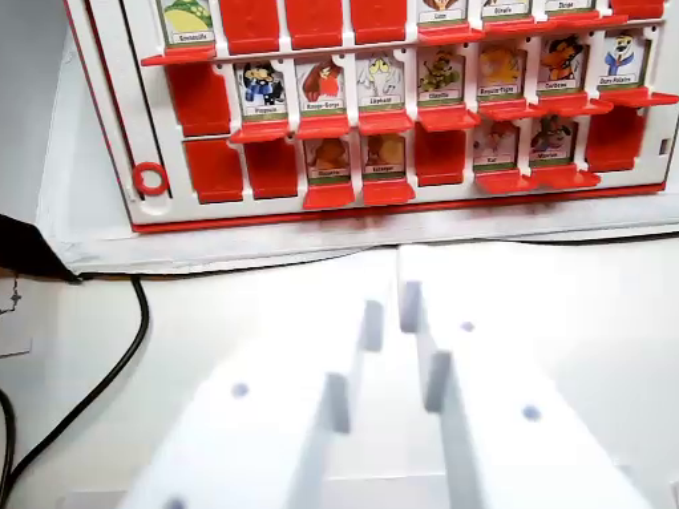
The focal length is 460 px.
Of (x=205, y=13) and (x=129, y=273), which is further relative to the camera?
(x=129, y=273)

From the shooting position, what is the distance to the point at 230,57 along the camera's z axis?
0.748ft

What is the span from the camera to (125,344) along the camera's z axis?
27.8 cm

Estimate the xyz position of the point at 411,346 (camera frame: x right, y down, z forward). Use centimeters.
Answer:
(4.2, 5.4, 27.5)

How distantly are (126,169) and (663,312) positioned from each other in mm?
318

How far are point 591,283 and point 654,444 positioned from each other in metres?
0.088

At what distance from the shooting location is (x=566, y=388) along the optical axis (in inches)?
10.26

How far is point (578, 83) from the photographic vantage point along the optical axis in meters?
0.242

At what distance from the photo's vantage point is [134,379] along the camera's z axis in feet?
0.895

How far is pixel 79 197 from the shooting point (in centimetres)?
29.3

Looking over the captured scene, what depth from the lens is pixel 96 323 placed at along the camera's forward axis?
283 millimetres

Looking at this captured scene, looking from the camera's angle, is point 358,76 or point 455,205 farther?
point 455,205

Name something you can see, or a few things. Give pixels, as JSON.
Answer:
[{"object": "black cable", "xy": [117, 366]}]

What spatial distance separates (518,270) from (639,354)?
77mm

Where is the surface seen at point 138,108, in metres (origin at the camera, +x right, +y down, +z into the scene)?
(-0.108, -0.079, 0.243)

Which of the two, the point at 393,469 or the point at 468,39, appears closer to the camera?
the point at 468,39

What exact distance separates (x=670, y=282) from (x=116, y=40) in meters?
0.335

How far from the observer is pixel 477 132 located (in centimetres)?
25.5
